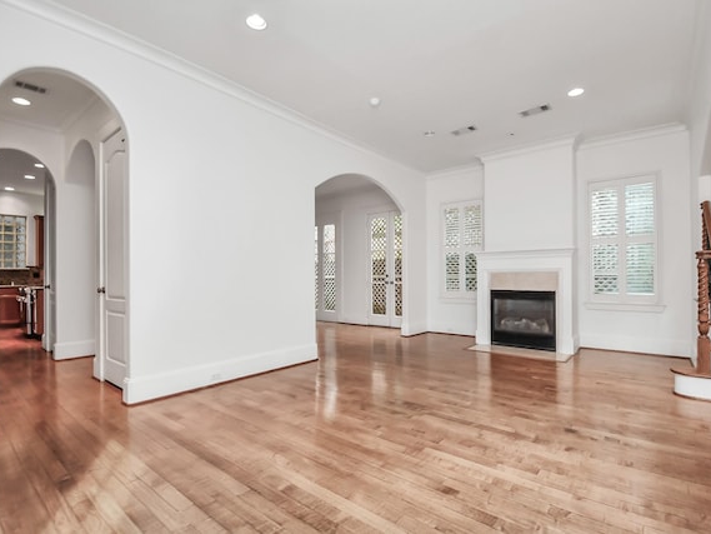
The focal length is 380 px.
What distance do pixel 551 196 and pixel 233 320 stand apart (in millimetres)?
4644

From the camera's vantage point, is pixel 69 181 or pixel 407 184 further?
pixel 407 184

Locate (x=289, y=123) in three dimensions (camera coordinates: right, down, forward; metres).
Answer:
(-0.79, -1.72, 4.58)

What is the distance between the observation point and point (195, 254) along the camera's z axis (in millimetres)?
3677

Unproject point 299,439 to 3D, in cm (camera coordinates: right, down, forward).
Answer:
(-37, 113, 251)

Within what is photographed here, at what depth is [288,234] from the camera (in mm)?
4561

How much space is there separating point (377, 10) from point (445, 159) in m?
3.83

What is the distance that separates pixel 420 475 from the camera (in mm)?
2029

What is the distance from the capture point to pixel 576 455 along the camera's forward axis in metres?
2.23

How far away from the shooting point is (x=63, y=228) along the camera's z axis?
497 cm

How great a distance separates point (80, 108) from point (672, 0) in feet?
18.1

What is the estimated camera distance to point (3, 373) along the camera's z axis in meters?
4.28

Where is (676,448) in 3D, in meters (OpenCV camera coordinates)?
(1.99, 1.12, 2.30)

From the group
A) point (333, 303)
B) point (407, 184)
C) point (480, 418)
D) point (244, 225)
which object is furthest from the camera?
point (333, 303)

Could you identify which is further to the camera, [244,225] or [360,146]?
[360,146]

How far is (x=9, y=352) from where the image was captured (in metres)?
5.41

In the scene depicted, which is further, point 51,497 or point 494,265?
point 494,265

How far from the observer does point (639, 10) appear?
275 cm

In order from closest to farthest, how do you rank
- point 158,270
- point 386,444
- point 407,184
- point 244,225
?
point 386,444 < point 158,270 < point 244,225 < point 407,184

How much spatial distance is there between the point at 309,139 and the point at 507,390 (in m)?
3.66

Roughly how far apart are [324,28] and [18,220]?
9552mm

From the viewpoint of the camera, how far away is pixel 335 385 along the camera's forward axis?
373 cm

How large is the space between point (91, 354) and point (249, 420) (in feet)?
11.8
